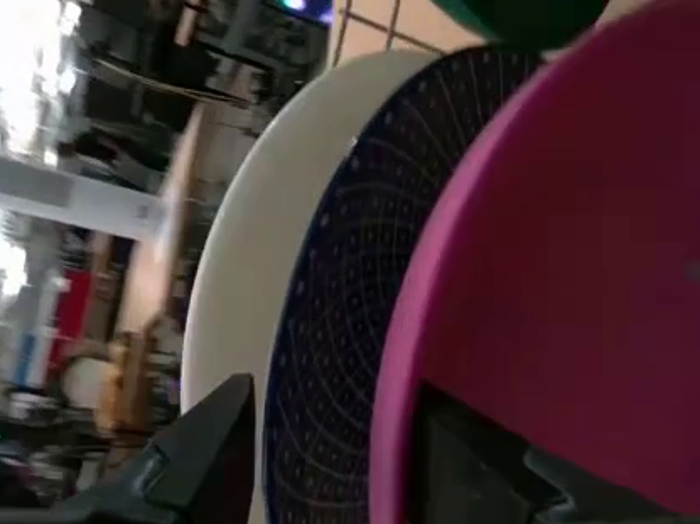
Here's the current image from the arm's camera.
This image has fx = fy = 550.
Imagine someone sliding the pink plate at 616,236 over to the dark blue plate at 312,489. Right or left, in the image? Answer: left
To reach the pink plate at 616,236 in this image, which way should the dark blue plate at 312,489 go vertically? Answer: up
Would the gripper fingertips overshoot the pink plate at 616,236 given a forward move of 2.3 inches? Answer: yes
